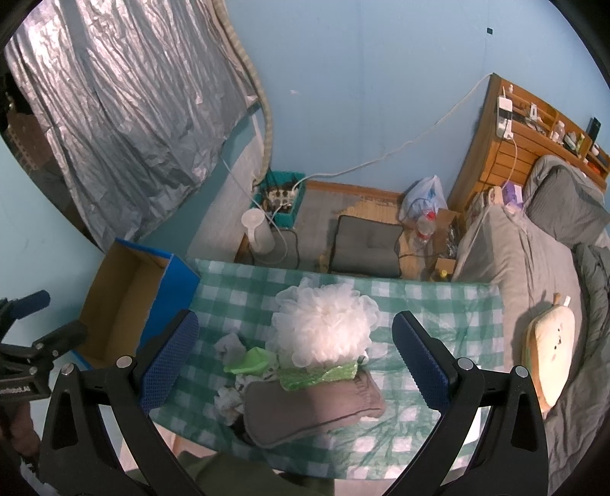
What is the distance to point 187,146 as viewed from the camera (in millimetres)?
636

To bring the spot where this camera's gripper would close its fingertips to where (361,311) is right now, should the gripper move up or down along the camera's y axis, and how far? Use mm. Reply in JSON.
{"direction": "down", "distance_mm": 57}

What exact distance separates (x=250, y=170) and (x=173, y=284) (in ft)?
3.40

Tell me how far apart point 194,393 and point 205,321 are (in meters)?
0.15

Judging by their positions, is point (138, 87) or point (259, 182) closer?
point (138, 87)

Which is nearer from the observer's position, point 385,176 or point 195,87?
point 195,87

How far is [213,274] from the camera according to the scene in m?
0.49

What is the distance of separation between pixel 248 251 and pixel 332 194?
0.65 metres

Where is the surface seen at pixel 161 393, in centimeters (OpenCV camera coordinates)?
(-5.1, 5.6, 6.6)

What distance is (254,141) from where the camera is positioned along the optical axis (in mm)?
1261

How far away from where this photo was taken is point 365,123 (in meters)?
1.04

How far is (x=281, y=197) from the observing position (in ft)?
4.65

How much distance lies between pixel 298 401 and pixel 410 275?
3.463 feet

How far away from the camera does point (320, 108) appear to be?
1.03 m

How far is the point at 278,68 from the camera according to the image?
87.6 cm

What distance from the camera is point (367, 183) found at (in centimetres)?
138.1

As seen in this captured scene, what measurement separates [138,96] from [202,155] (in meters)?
0.30

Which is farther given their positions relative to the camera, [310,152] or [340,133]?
[310,152]

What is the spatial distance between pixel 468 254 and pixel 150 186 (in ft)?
4.26

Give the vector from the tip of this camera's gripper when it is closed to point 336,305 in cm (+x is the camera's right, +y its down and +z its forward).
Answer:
(5.7, 4.7, 19.3)

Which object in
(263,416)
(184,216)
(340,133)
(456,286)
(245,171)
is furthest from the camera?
(245,171)

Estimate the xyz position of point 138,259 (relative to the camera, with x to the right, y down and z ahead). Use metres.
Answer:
(-0.417, 0.035, 0.526)

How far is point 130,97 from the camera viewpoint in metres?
0.41

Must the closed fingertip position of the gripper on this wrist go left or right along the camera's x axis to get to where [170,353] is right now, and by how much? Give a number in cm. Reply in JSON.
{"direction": "left", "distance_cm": 5.2}

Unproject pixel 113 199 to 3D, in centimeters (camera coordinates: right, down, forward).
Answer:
(-47.7, -12.3, 47.1)

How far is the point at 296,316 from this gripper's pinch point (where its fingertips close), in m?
0.20

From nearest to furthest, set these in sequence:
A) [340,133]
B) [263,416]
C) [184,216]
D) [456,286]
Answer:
[263,416] → [456,286] → [184,216] → [340,133]
